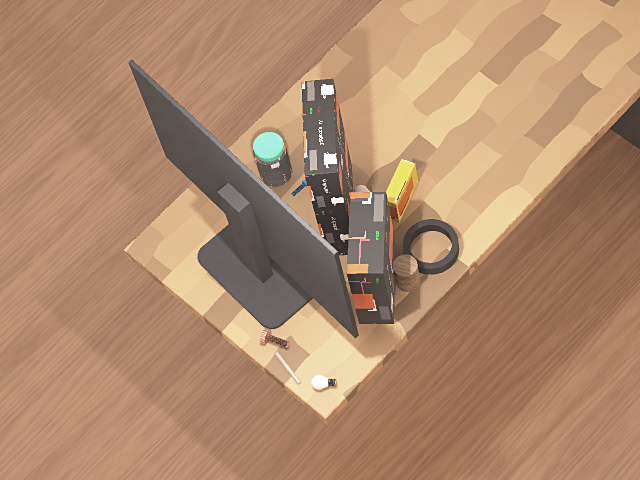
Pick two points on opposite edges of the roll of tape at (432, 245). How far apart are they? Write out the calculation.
Actual size ≈ 10.5 cm
Endpoints: (415, 223), (449, 267)
Apparent size = √((449 - 415)² + (267 - 223)²) = 56 px
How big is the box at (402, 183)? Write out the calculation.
Actual size ≈ 9.7 cm
Endpoints: (390, 212), (412, 163)
Apparent size = √((412 - 390)² + (212 - 163)²) = 54 px
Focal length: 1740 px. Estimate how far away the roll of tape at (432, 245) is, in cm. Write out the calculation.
Distance = focal length × actual size / apparent size = 1740 × 10.5 / 56 = 326.2 cm
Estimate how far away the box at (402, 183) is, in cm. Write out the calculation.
Distance = focal length × actual size / apparent size = 1740 × 9.7 / 54 = 312.6 cm
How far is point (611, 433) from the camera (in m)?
3.621
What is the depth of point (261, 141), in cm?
314.0
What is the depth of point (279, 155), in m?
3.131
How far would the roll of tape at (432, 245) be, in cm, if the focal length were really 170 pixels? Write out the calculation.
Distance = focal length × actual size / apparent size = 170 × 10.5 / 56 = 31.9 cm
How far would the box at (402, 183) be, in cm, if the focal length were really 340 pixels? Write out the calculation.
Distance = focal length × actual size / apparent size = 340 × 9.7 / 54 = 61.1 cm
